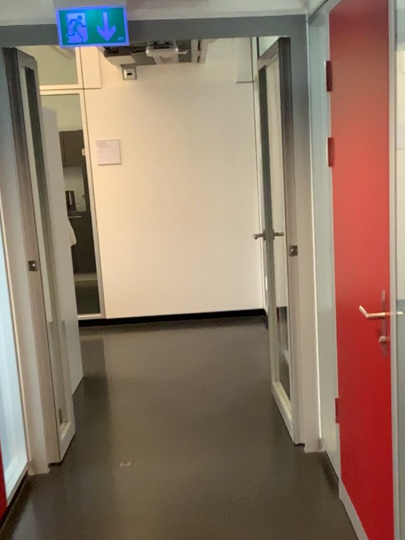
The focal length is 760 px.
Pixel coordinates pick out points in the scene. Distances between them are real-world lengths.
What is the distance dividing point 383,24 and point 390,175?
1.47 feet

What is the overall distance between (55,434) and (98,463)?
30 centimetres

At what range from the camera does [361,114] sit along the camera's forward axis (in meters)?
2.45

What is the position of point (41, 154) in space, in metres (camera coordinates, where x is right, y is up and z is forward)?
(-0.87, 0.63, 4.21)

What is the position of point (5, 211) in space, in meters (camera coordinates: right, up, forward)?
(-0.93, 0.27, 3.67)

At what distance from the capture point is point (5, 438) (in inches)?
138

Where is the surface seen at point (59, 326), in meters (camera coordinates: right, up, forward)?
(-0.79, -0.32, 4.27)

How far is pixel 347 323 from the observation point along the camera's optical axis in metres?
2.83

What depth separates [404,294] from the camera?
227cm

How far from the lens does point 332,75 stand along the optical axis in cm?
254

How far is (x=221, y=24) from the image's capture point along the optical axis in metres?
3.57

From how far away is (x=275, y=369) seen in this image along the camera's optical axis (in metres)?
4.38

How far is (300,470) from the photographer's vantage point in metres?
3.73

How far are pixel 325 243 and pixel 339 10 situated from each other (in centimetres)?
137

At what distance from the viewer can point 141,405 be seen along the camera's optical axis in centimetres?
494

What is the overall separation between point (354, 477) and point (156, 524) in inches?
35.9
